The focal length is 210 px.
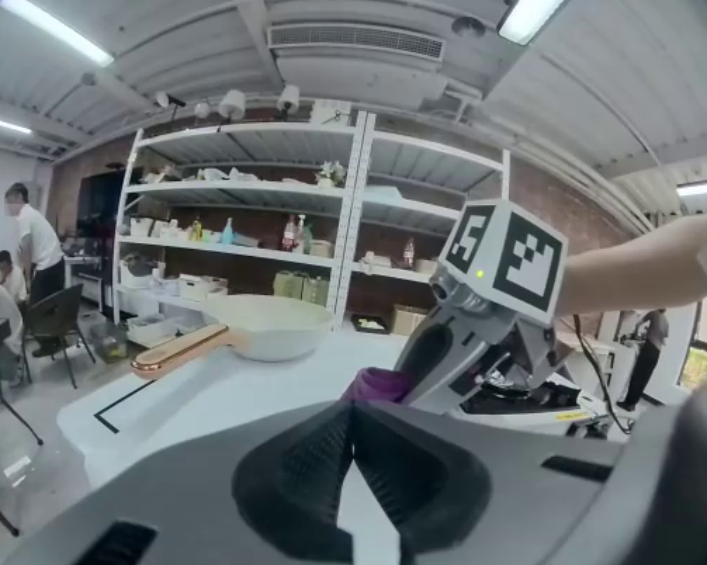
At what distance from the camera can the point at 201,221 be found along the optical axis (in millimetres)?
1858

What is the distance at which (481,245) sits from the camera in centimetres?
12.9

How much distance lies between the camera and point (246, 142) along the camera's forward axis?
141.0 cm

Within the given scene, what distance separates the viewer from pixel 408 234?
1.884 metres

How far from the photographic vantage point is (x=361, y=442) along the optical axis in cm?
9.1

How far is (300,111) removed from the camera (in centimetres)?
178.8

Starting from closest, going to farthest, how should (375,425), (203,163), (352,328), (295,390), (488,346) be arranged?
(375,425) → (488,346) → (295,390) → (352,328) → (203,163)

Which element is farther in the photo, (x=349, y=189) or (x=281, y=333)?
(x=349, y=189)

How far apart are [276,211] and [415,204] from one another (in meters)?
1.260

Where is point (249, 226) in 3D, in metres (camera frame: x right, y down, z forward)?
(-0.980, -0.539, 1.874)

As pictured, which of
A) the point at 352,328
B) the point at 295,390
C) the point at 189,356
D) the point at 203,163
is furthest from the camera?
the point at 203,163

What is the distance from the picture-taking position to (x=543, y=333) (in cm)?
11.8

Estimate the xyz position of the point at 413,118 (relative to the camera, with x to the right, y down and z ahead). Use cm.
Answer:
(56.9, -154.5, 171.5)

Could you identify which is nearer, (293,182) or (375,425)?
(375,425)

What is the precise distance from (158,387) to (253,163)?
6.972 feet

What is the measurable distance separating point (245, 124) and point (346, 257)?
117.7 cm

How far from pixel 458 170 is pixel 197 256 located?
248.7 cm

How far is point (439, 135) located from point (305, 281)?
195.6 cm

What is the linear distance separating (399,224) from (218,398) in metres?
1.795

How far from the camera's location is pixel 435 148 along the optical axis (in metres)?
1.204

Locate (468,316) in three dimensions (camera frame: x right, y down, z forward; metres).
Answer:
(0.092, 0.026, 0.157)

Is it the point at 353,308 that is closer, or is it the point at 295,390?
the point at 295,390

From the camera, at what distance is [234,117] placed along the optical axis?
130.8cm
